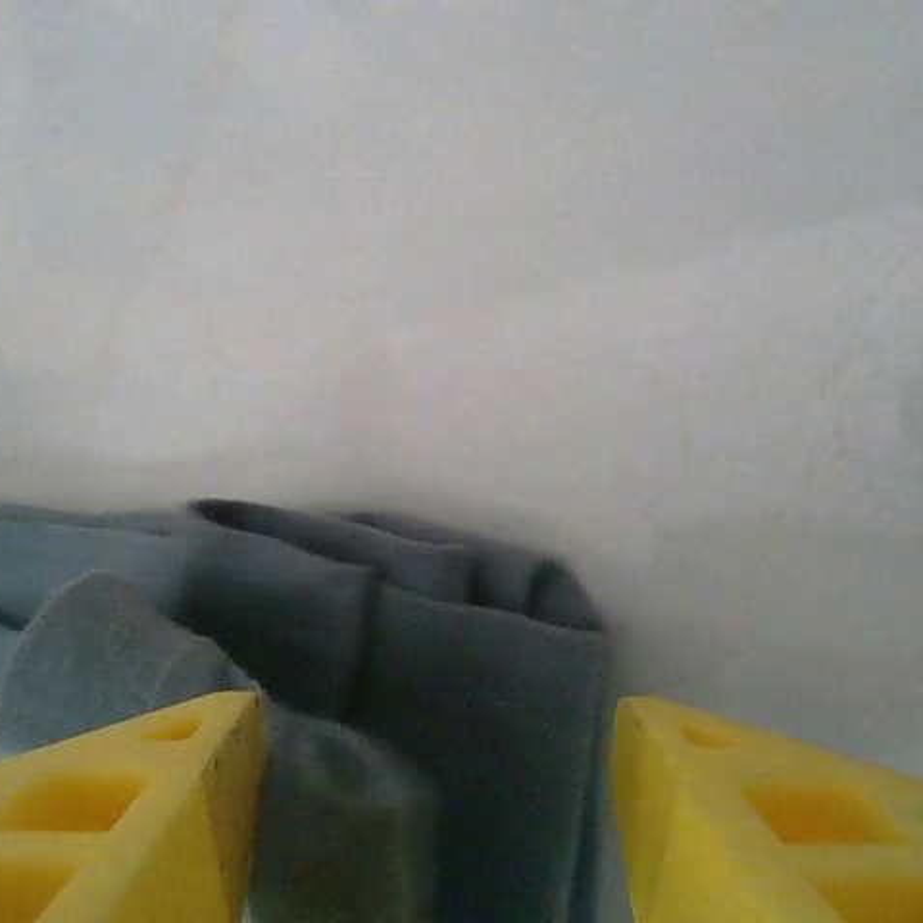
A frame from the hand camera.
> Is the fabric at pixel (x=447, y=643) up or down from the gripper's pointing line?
down
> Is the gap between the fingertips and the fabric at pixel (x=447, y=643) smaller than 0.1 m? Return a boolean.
true
